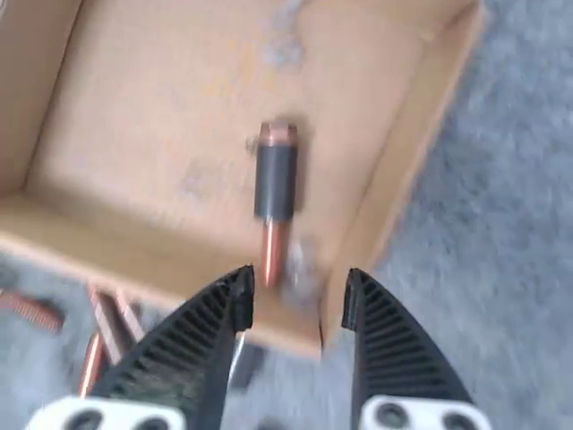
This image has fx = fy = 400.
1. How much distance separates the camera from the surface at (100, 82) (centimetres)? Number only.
19.1
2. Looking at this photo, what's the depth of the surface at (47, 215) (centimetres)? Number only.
19.4
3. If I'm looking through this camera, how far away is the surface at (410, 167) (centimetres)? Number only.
16.2
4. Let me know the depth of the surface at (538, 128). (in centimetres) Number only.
18.9
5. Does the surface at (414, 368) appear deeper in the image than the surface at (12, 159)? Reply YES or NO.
NO
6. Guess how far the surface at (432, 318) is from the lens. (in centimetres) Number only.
19.4
